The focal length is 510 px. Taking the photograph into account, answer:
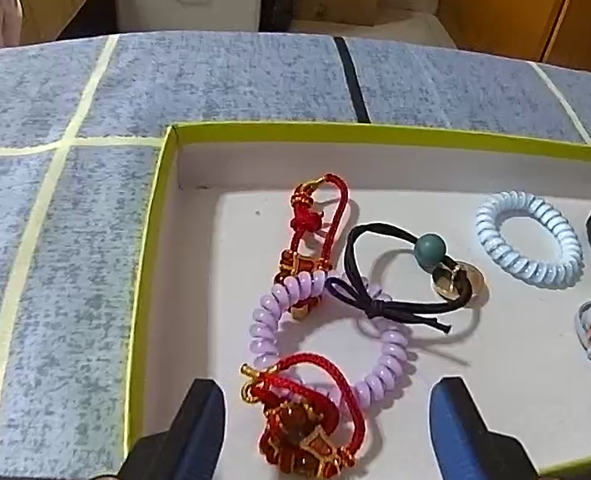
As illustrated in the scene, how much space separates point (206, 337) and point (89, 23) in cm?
129.3

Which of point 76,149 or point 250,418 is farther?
point 76,149

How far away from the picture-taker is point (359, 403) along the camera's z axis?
155mm

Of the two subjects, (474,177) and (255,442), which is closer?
(255,442)

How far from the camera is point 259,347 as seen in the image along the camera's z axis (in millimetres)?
159

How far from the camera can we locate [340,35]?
4.799 ft

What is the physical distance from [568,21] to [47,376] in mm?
1119

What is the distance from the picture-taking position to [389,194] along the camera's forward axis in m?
0.232

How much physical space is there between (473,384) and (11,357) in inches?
6.48

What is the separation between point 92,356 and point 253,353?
57 millimetres

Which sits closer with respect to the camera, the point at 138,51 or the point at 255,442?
the point at 255,442

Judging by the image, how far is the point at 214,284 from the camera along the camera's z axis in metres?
0.190

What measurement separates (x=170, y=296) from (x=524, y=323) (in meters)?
0.137

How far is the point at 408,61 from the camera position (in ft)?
1.054

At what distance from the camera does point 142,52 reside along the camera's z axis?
30.5cm

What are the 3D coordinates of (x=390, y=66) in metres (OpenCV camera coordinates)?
(0.060, -0.112, 0.314)

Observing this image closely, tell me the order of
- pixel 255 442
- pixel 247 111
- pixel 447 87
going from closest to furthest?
1. pixel 255 442
2. pixel 247 111
3. pixel 447 87

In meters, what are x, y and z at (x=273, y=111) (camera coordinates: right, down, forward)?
(-0.012, -0.070, 0.271)

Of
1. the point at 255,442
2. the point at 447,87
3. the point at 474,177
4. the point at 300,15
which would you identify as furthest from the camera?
the point at 300,15

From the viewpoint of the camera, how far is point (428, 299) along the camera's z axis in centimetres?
19.3

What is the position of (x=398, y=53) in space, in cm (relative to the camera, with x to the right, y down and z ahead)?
(6.9, -12.8, 32.9)

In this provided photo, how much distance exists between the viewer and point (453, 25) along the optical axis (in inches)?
58.78

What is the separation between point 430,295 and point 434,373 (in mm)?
35
